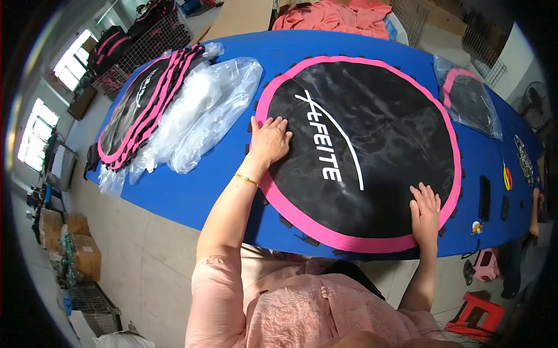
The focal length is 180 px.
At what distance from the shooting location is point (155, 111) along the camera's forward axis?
50.2 cm

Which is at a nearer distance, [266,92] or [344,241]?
[344,241]

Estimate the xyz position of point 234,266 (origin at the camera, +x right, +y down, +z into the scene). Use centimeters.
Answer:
(-9.8, 18.2, 30.1)

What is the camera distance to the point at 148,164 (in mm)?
523

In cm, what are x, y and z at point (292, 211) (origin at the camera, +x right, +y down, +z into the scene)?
(1.8, 9.4, 42.8)

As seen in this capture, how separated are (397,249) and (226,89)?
27.98 inches

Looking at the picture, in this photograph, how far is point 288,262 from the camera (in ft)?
1.772

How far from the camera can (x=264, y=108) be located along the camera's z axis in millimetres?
538

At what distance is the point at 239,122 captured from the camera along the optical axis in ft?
1.830

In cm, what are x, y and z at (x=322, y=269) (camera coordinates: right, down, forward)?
(10.4, 27.8, 45.3)

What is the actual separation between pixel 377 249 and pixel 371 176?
18.9 centimetres

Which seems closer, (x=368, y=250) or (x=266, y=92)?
(x=368, y=250)

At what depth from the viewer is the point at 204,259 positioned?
0.277 meters

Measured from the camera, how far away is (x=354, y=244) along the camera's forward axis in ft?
1.255

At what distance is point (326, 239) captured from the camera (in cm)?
39.7

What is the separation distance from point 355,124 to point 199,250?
51.0 cm

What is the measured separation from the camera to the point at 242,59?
60.7 cm

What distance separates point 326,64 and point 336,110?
23.5cm

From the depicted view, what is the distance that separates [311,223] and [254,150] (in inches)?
8.58

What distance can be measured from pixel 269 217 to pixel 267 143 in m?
0.179
